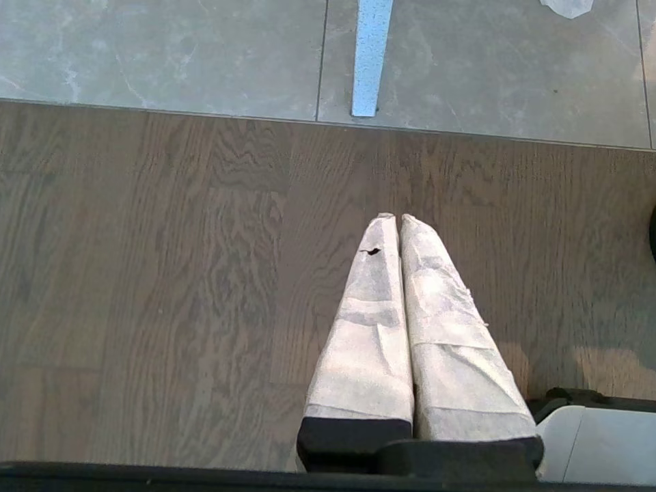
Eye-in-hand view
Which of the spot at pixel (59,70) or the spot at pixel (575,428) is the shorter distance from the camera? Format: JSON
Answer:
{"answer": "spot at pixel (575,428)"}
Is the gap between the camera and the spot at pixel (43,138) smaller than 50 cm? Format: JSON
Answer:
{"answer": false}
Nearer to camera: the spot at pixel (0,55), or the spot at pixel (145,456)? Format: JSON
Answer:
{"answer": "spot at pixel (145,456)"}
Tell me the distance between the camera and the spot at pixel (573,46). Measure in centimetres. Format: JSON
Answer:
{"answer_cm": 82.3}
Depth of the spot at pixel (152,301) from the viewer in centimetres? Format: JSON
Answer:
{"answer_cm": 72.4}
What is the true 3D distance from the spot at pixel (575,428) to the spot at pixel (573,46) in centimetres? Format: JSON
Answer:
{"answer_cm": 72.4}
